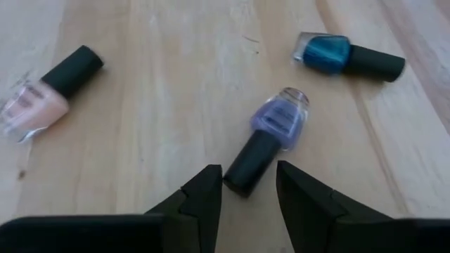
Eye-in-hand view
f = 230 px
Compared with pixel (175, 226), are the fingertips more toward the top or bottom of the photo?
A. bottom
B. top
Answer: B
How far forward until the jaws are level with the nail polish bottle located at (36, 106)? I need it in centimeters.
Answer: 1.6 cm.
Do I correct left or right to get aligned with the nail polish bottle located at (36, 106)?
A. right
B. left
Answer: B
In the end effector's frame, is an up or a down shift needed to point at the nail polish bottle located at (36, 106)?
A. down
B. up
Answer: B
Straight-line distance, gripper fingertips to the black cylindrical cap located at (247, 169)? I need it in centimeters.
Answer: 0.2 cm.
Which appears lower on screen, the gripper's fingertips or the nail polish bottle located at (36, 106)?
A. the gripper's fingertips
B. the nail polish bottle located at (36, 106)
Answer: A
